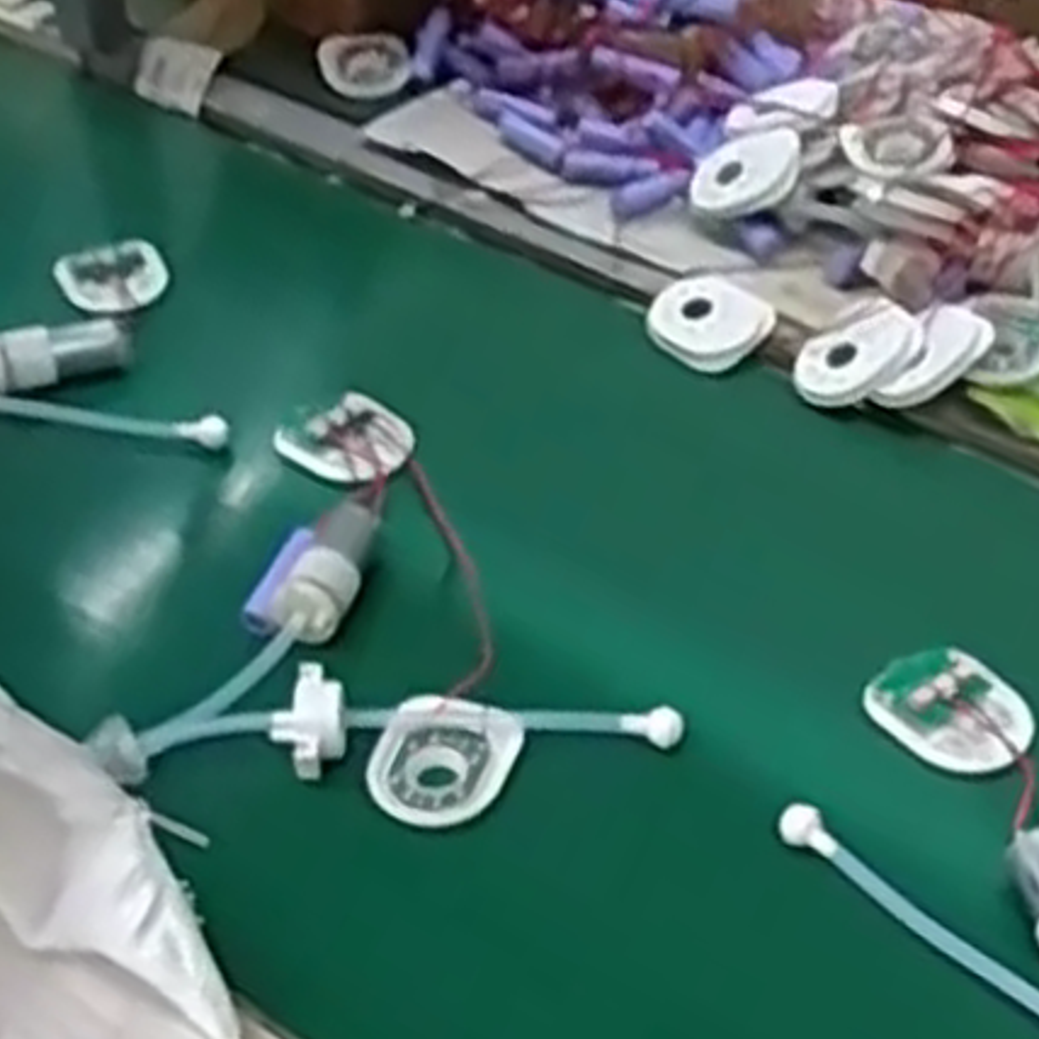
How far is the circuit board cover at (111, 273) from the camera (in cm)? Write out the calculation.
Edges: (53, 277), (170, 277)
Actual span ~ 5.8 cm
Span in the image = 170 - 53 = 117 px
Focal length ~ 1700 px
Depth = focal length * actual span / span in the image = 1700 * 5.8 / 117 = 84.3 cm
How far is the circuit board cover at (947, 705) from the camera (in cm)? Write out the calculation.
Edges: (890, 663), (1016, 764)
Actual span ~ 5.9 cm
Span in the image = sqrt((1016 - 890)**2 + (764 - 663)**2) = 161 px
Depth = focal length * actual span / span in the image = 1700 * 5.9 / 161 = 62.3 cm
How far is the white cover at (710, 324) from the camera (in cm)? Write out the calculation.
Edges: (659, 292), (755, 352)
Actual span ~ 5.5 cm
Span in the image = sqrt((755 - 659)**2 + (352 - 292)**2) = 113 px
Depth = focal length * actual span / span in the image = 1700 * 5.5 / 113 = 82.7 cm
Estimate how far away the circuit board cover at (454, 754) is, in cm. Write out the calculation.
Edges: (367, 760), (518, 760)
Actual span ~ 5.3 cm
Span in the image = 518 - 367 = 151 px
Depth = focal length * actual span / span in the image = 1700 * 5.3 / 151 = 59.7 cm
